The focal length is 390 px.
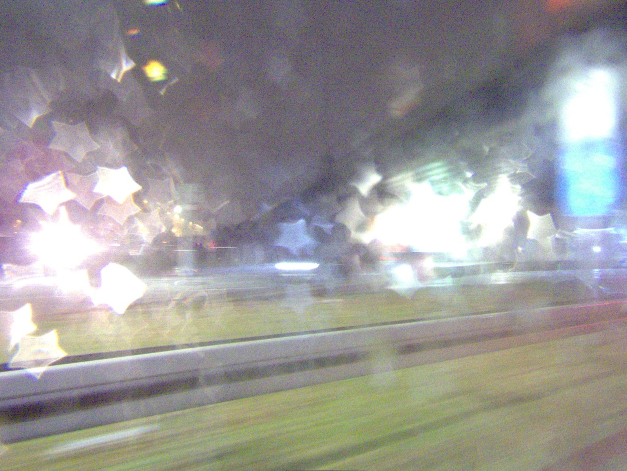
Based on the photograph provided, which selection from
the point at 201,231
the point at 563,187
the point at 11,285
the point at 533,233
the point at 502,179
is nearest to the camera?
the point at 563,187

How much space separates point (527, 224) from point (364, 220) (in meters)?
16.5

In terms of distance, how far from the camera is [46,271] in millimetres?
14838

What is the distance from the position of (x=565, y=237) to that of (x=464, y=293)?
32237mm

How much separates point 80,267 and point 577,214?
1881cm

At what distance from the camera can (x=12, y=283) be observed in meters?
10.6

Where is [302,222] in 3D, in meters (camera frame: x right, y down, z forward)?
(-1.99, -2.28, 70.22)

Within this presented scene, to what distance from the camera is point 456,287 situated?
33.8 feet

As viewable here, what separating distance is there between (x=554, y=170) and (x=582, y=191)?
47cm

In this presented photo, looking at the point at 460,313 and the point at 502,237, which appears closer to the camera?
the point at 460,313

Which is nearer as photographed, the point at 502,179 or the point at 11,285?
the point at 11,285

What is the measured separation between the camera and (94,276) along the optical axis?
12.8 meters

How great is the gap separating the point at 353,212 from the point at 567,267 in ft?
50.1

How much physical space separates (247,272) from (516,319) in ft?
36.8

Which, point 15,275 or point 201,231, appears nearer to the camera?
point 15,275

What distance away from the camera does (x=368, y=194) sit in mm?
27157

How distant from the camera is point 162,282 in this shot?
39.1 feet

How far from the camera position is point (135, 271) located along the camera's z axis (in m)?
15.0

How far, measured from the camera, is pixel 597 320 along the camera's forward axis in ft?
12.6

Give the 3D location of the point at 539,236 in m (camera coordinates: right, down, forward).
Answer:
(20.21, 0.07, 33.71)

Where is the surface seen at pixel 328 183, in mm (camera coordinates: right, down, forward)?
(1306, -4259, 33007)

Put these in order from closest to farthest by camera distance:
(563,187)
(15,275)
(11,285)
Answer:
(563,187) → (11,285) → (15,275)

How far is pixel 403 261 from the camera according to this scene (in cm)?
1557
